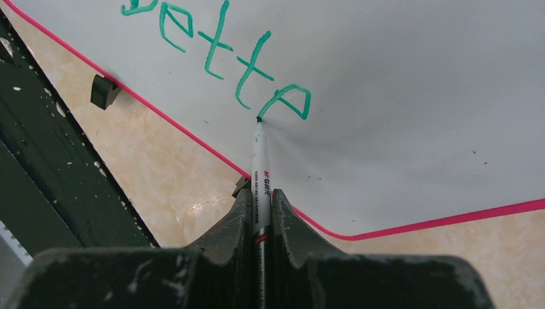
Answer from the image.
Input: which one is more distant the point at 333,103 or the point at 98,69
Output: The point at 98,69.
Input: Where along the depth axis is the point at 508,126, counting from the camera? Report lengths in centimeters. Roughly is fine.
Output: About 11 cm.
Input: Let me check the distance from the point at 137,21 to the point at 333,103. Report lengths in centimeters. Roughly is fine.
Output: About 12 cm.
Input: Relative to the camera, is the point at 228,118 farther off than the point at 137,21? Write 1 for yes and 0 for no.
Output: 1
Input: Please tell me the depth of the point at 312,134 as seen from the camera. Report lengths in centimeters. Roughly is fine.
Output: About 17 cm.
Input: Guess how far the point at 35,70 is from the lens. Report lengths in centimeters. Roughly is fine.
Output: About 25 cm.
